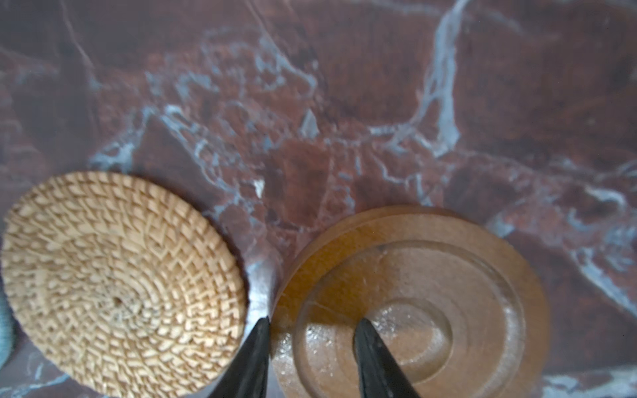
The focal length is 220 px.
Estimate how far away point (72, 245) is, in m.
0.092
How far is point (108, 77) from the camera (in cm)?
8.1
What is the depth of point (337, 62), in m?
0.077
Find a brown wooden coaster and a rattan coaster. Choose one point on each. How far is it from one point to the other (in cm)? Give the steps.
Brown wooden coaster: pixel (408, 267), depth ≈ 8.3 cm
Rattan coaster: pixel (122, 277), depth ≈ 9.6 cm
Difference across the image ≈ 11.6 cm
Depth difference = 9.6 - 8.3 = 1.3 cm
Distance = √(difference across the image² + depth difference²) = √(11.6² + 1.3²) = 11.7 cm
